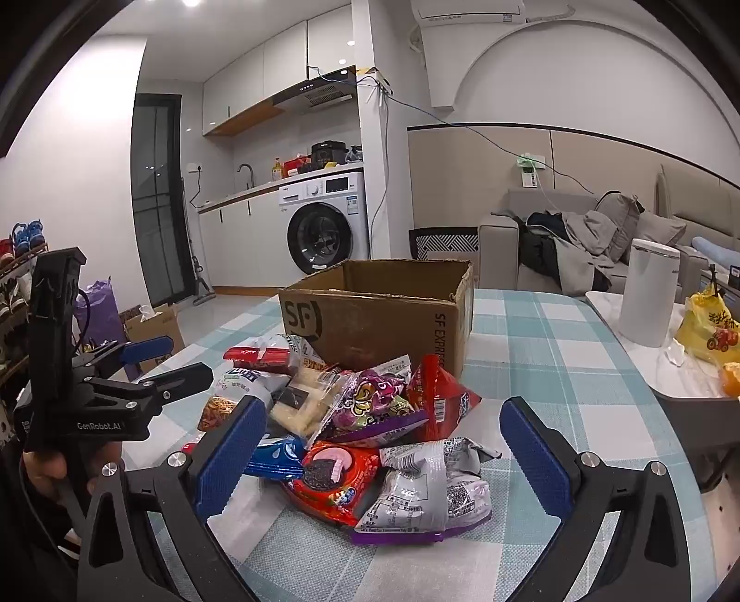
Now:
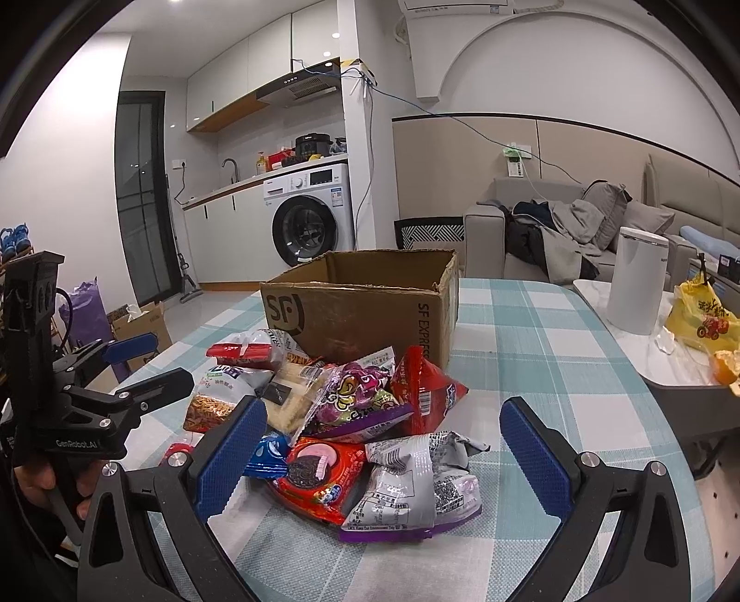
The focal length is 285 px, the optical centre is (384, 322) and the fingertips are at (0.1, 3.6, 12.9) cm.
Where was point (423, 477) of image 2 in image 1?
[436, 482]
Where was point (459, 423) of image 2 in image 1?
[472, 431]
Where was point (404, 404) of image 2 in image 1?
[419, 411]
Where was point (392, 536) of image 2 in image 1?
[404, 539]
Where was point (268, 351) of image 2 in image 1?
[286, 356]
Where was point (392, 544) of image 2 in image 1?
[403, 547]
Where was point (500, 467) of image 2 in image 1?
[510, 474]
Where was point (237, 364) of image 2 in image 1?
[254, 368]
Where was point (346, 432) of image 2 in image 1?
[362, 437]
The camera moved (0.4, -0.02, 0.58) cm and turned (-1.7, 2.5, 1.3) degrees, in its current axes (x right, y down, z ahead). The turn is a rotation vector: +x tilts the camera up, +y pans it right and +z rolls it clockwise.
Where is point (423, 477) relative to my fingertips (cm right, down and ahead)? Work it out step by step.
Same point in image 1: (436, 482)
Lens distortion: too large to triangulate
Depth ≈ 13.2 cm
Right of the camera ≈ 2.0 cm
Down from the camera ≈ 8.1 cm
Offset = (right, down, depth) - fingertips = (2.0, 8.1, 13.2) - (0.1, 3.6, 12.9) = (1.9, 4.5, 0.3) cm
Between the fingers? no
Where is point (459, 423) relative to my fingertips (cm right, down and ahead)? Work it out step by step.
Same point in image 1: (472, 431)
Lens distortion: small
Without the rotation = (472, 431) rotated by (1.7, -2.5, -1.3) degrees = (460, 418)
Disparity in y = 418 - 423 = -5 px, too small to triangulate
Depth ≈ 22.3 cm
Right of the camera ≈ 6.3 cm
Down from the camera ≈ 8.5 cm
Offset = (right, down, depth) - fingertips = (6.3, 8.5, 22.3) - (0.1, 3.6, 12.9) = (6.2, 4.9, 9.4) cm
Between the fingers? no
